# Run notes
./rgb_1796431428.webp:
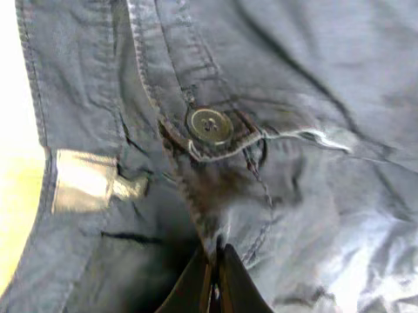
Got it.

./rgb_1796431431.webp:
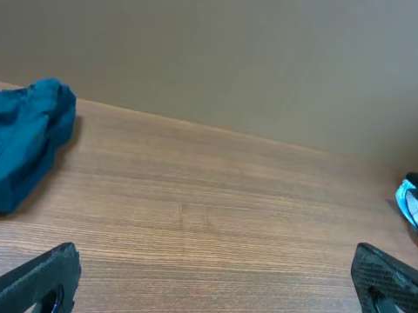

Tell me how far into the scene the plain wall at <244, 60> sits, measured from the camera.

22.3 inches

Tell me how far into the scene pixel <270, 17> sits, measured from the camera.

20.7 inches

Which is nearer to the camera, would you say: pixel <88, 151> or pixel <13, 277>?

pixel <13, 277>

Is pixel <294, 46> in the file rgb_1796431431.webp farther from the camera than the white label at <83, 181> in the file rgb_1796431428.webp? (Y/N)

Y

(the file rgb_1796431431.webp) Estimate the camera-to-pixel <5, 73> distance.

20.7 inches

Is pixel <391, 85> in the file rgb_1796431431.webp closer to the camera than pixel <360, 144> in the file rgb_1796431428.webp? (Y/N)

N

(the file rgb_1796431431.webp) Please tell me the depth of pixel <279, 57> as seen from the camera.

22.5 inches

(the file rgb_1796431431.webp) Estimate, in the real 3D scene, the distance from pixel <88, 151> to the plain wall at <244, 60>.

13.5 inches

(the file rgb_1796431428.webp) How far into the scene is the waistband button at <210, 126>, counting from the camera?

7.3 inches

